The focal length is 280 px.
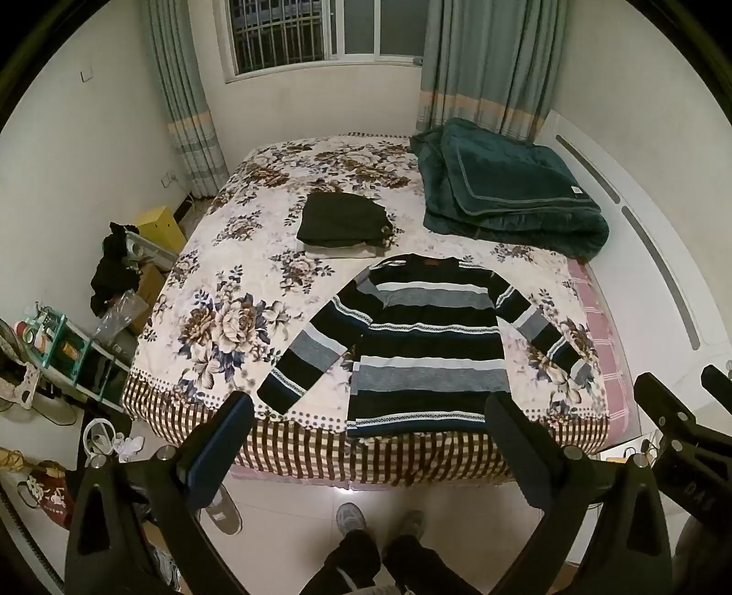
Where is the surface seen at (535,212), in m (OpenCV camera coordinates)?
(0.634, -0.363, 0.864)

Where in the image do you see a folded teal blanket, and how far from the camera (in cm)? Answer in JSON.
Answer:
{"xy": [508, 183], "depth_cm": 87.6}

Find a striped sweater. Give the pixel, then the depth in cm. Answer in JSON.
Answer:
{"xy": [428, 348], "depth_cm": 77.2}

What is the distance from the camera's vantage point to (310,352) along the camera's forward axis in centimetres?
75.5

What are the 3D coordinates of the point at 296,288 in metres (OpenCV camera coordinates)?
(-0.237, -0.062, 0.876)

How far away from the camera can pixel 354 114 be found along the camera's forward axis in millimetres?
1663

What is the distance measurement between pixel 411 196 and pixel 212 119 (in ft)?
6.186

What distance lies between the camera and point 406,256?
3.130 ft

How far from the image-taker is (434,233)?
3.399ft

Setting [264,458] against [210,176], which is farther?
[210,176]

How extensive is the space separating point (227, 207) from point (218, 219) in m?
0.088

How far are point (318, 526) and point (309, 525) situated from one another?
1.60 inches

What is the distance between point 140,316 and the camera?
3.859 feet

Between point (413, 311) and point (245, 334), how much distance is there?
0.520 meters

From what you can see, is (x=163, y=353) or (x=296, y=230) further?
(x=296, y=230)

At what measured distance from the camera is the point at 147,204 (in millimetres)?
1490

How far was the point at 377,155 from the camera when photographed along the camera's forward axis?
1.387 meters

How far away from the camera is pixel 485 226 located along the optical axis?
38.00 inches

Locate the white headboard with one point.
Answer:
(664,256)

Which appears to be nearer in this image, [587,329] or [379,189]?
[587,329]
